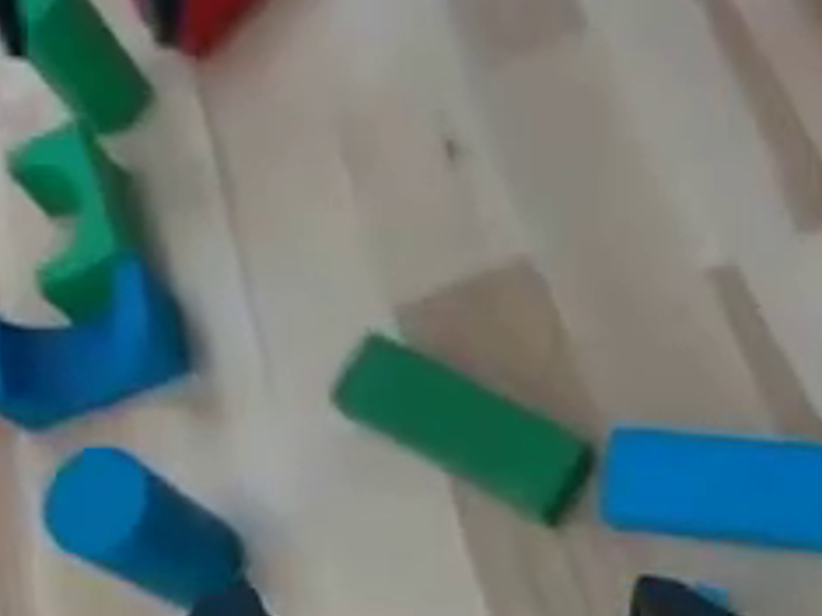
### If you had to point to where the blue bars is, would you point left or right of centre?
right

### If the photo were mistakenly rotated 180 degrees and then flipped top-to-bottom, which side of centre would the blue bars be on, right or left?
left

